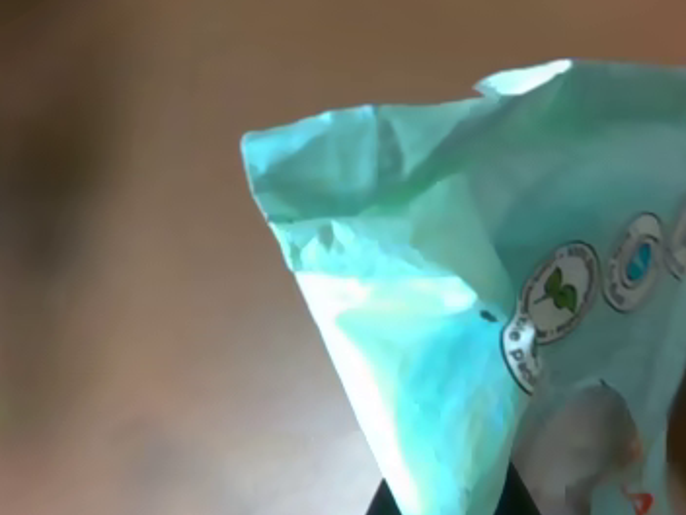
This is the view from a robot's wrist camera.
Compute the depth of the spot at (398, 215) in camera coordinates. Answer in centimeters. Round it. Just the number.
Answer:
7
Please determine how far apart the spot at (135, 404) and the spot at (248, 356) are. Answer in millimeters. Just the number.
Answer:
60
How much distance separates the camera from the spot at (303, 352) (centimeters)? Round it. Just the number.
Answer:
22
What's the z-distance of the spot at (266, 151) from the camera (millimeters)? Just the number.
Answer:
71
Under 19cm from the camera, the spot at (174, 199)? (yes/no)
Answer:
no
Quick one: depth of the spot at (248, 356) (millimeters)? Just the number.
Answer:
232
